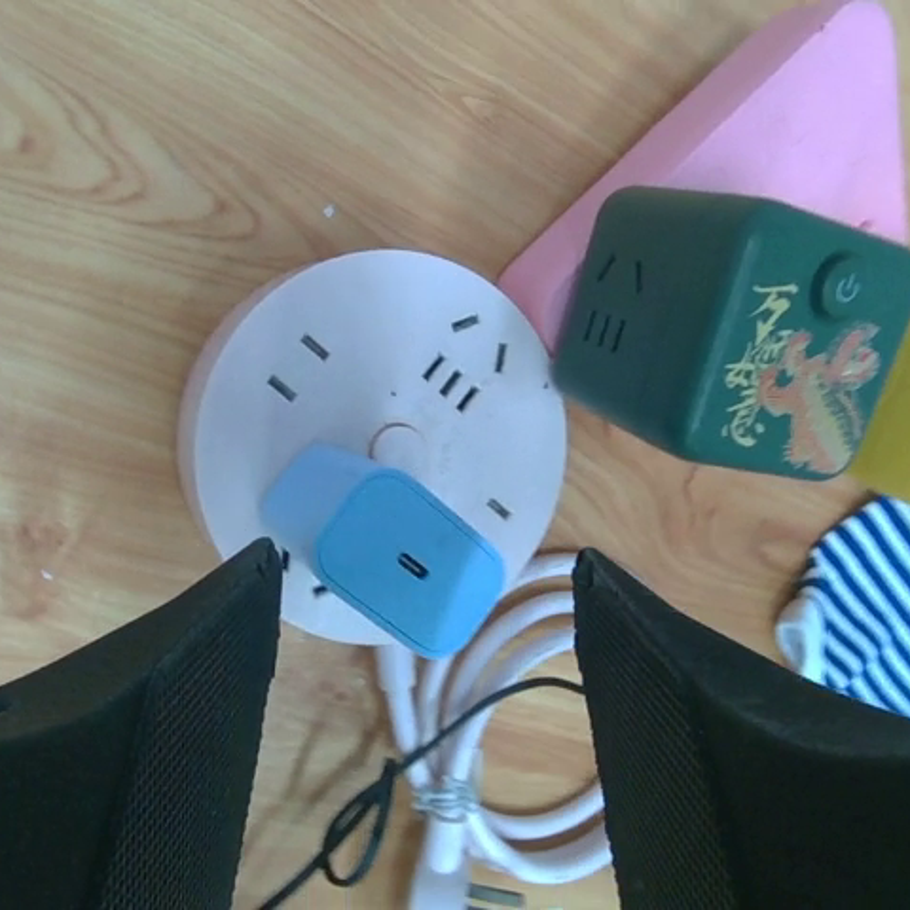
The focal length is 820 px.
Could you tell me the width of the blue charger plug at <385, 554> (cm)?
about 2.8 cm
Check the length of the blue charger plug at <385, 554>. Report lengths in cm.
about 5.5 cm
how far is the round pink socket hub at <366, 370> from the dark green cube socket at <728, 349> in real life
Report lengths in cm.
about 8.3 cm
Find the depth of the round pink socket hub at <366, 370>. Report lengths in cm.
about 20.1 cm
